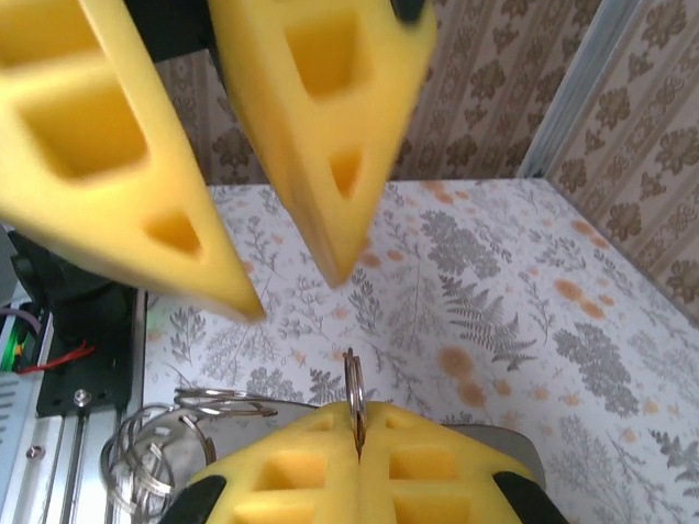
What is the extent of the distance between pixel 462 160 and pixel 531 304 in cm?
37.7

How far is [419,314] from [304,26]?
19.19 inches

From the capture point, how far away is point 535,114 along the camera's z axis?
0.811 m

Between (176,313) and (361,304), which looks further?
(361,304)

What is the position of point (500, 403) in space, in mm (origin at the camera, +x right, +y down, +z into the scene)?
(160, 150, 451)

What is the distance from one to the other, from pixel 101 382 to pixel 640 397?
571 millimetres

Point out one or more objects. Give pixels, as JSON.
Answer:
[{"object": "keyring", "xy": [353, 382]}]

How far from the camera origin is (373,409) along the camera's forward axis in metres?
0.086

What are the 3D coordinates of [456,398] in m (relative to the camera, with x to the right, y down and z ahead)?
(0.112, 0.143, 0.447)

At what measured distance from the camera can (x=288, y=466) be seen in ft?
0.234

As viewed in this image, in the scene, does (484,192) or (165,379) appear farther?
(484,192)

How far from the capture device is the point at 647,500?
0.400 metres

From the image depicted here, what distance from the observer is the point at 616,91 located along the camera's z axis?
0.720 meters

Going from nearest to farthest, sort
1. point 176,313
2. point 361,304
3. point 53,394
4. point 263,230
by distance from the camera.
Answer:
1. point 53,394
2. point 176,313
3. point 361,304
4. point 263,230

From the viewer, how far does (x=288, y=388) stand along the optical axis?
0.425 meters

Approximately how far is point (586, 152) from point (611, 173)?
0.225 feet

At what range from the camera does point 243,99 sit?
81mm

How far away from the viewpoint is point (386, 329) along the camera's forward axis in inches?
19.69
